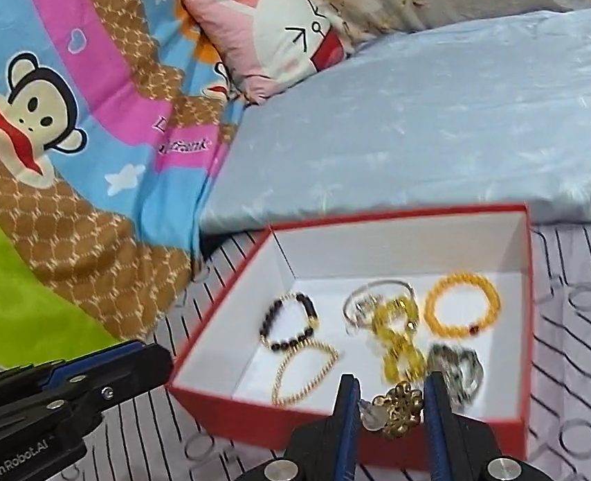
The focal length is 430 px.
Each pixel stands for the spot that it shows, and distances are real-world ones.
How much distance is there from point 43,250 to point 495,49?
87.3 cm

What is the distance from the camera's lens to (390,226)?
34.2 centimetres

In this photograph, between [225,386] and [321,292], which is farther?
[321,292]

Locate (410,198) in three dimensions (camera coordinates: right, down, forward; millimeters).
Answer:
(109, -41, 401)

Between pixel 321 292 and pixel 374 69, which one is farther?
pixel 374 69

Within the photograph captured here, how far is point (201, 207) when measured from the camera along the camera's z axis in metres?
0.568

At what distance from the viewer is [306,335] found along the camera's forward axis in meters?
0.348

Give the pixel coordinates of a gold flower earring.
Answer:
(399, 407)

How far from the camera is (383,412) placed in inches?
4.62

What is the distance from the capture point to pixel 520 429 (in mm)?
157

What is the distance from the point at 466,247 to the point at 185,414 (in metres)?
0.269

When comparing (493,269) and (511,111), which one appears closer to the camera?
(493,269)

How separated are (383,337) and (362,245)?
0.088 meters

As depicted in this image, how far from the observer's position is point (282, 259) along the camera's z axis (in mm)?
410

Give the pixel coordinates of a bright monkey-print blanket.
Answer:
(10,60)

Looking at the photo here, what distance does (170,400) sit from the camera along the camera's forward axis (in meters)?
0.350

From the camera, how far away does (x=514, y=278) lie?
30.8 cm

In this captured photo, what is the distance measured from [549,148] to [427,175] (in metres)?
0.135

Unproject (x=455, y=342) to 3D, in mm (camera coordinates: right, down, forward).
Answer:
(112, 72, 283)

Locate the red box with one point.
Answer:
[280,427]
